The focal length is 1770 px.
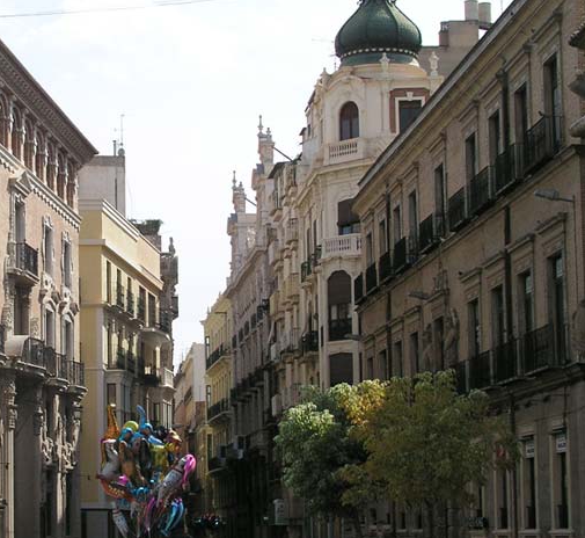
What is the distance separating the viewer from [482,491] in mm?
41697

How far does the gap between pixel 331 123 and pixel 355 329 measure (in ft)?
25.7

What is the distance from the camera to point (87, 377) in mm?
72809

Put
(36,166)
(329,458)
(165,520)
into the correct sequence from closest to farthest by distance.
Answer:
(165,520), (329,458), (36,166)

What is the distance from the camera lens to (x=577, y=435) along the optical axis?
110 feet

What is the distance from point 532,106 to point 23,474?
90.2 ft

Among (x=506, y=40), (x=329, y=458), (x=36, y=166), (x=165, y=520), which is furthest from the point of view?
(x=36, y=166)

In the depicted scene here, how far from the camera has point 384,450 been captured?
33997 millimetres

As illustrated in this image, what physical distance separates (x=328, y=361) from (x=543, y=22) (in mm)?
31204

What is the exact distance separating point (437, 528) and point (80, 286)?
32086mm

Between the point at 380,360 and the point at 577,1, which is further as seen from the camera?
the point at 380,360

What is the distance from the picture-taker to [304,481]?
49678 millimetres

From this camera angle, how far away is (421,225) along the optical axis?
47.9 m

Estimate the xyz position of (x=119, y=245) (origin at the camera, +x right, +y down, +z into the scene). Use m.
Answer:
(-7.64, -1.05, 78.40)

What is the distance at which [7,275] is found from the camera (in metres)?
55.3

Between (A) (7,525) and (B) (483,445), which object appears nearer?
(B) (483,445)

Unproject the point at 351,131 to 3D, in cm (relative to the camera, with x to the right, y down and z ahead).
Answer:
(219, -510, 6606)

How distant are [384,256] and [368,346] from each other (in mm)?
4900

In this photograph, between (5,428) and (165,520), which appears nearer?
(165,520)

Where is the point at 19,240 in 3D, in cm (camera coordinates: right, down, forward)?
(-883, -92, 5709)

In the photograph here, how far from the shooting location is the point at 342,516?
2012 inches

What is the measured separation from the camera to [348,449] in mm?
49816

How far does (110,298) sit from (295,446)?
2642cm
